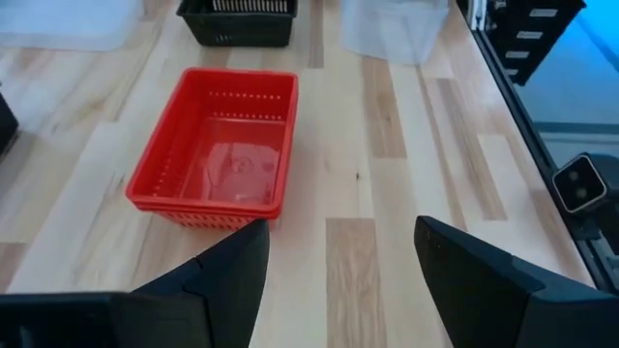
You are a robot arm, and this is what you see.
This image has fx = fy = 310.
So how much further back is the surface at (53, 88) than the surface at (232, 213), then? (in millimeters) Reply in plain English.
Roughly 157 millimetres farther from the camera.
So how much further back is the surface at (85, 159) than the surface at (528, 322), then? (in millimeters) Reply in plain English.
Roughly 277 millimetres farther from the camera.
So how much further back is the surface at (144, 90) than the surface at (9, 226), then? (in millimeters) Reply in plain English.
Roughly 109 millimetres farther from the camera.
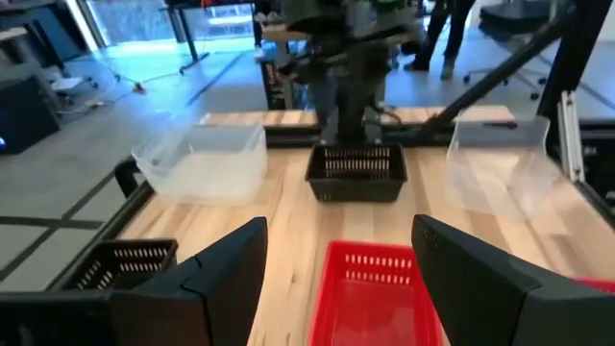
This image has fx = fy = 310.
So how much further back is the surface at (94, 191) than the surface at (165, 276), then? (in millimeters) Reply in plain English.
Roughly 2052 millimetres farther from the camera.
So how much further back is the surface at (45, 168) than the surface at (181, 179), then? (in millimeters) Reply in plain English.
Roughly 1926 millimetres farther from the camera.
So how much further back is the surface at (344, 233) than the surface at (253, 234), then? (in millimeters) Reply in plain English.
Roughly 374 millimetres farther from the camera.
